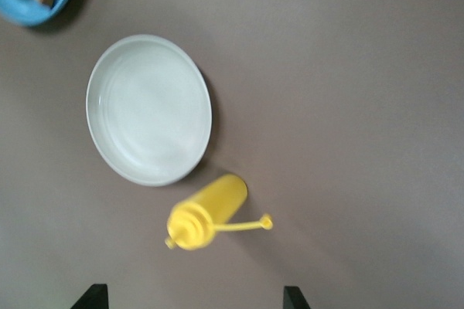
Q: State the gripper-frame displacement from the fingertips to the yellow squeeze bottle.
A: 0.7 cm to the left, 1.4 cm up and 12.2 cm forward
